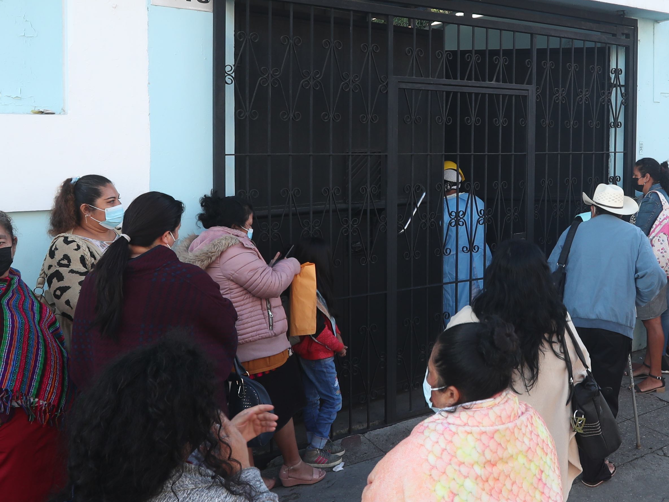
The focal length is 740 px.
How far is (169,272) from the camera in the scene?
3119 mm

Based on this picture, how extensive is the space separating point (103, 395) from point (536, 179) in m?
4.53

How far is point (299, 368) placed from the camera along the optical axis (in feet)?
14.6

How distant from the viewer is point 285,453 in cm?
440

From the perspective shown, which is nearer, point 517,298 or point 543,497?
point 543,497

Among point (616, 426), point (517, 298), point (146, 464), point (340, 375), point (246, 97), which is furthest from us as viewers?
point (340, 375)

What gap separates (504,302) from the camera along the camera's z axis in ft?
9.12

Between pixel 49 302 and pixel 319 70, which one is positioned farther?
pixel 319 70

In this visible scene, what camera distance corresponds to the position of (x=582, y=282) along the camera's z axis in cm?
386

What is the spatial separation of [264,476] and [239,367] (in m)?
1.08

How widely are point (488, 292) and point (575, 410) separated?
0.75 m

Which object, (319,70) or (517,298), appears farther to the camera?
(319,70)

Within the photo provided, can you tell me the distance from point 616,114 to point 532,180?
1173mm

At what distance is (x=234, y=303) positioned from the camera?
12.6 feet

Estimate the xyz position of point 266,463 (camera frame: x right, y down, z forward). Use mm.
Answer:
(-350, 1217, 4647)

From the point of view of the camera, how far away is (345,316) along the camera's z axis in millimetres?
5226

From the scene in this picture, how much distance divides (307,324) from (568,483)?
5.55ft

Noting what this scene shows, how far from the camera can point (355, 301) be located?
519 centimetres

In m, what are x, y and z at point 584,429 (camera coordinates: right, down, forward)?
(1.09, 0.78, 3.16)

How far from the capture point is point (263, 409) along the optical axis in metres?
2.11

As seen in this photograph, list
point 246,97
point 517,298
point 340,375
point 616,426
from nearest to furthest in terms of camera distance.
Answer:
point 517,298
point 616,426
point 246,97
point 340,375

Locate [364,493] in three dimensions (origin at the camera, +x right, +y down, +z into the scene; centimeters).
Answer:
(9, 59, 192)

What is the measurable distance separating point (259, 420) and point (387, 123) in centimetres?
292
